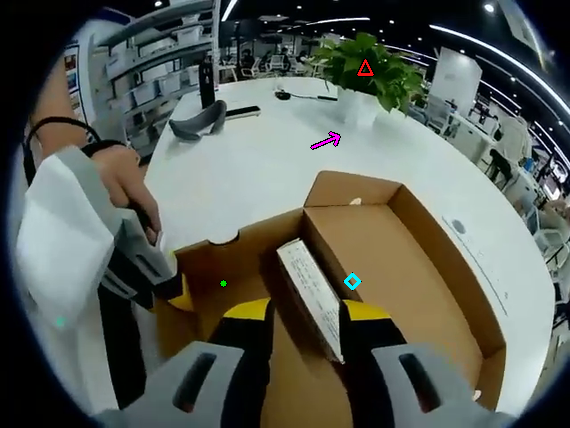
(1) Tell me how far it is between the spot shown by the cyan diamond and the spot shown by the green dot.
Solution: 5.8 in
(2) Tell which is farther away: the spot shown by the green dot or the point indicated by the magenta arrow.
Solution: The point indicated by the magenta arrow
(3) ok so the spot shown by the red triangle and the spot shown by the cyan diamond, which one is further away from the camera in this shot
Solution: The spot shown by the red triangle
